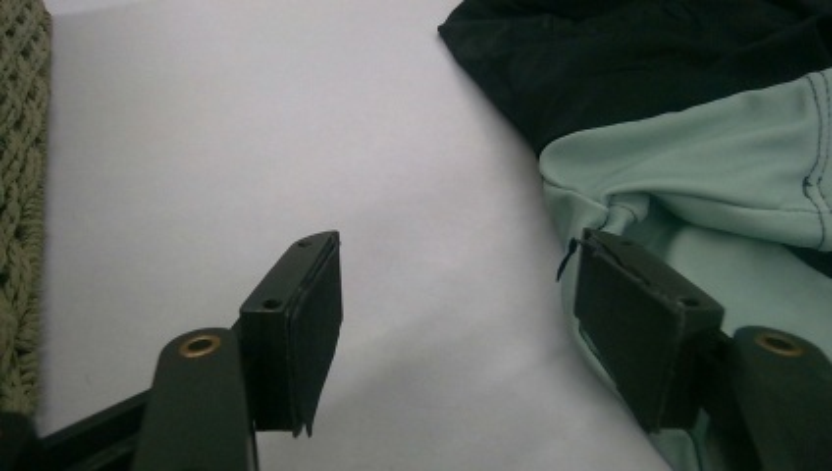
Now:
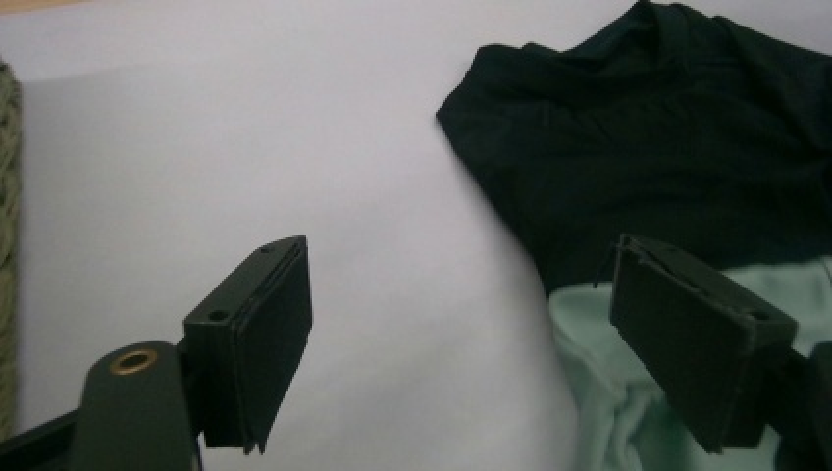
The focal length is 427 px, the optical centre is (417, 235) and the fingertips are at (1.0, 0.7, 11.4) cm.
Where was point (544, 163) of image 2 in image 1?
[538, 46]
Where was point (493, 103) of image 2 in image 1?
[495, 16]
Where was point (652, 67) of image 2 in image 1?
out of view
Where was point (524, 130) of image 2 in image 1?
[524, 30]
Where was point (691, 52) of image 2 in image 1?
out of view
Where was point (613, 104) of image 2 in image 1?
[614, 12]
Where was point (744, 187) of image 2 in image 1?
[740, 55]
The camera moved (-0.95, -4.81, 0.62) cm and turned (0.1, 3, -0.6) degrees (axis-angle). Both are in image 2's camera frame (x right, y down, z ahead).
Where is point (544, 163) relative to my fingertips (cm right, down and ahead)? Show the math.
Same point in image 1: (538, 46)
Lens distortion: small
With the camera's turn undone = (538, 46) rotated by (-0.1, -3, 0.6) degrees = (516, 51)
Disparity in y = 51 − 163 = -112 px
Pixels from centre = 51 − 235 = -184 px
Depth = (focal length × move down − pixels from centre × move ahead) ÷ disparity = (427 × (-4.81) − (-184) × 0.62) ÷ (-112) = (-2053.87 − (-114.08)) ÷ (-112) = -1939.79 ÷ (-112) = 17.3 cm
Right of the camera = (x − centre x) × depth ÷ focal length = (544 − 417) × 17.3 ÷ 427 = 5.1 cm
Down from the camera = (y − centre y) × depth ÷ focal length = (163 − 235) × 17.3 ÷ 427 = -2.9 cm
From the fingertips = (right, down, depth) − fingertips = (5.1, -2.9, 17.3) − (1.0, 0.7, 11.4) = (4.1, -3.6, 5.9) cm
Between the fingers? no
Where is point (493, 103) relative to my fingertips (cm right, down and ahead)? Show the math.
Same point in image 1: (495, 16)
Lens distortion: small
With the camera's turn undone = (495, 16) rotated by (-0.1, -3, 0.6) degrees = (474, 19)
Disparity in y = 19 − 103 = -84 px
Pixels from centre = 19 − 235 = -216 px
Depth = (focal length × move down − pixels from centre × move ahead) ÷ disparity = (427 × (-4.81) − (-216) × 0.62) ÷ (-84) = (-2053.87 − (-133.92)) ÷ (-84) = -1919.95 ÷ (-84) = 22.9 cm
Right of the camera = (x − centre x) × depth ÷ focal length = (493 − 417) × 22.9 ÷ 427 = 4.1 cm
Down from the camera = (y − centre y) × depth ÷ focal length = (103 − 235) × 22.9 ÷ 427 = -7.1 cm
From the fingertips = (right, down, depth) − fingertips = (4.1, -7.1, 22.9) − (1.0, 0.7, 11.4) = (3.1, -7.8, 11.5) cm
Between the fingers? no
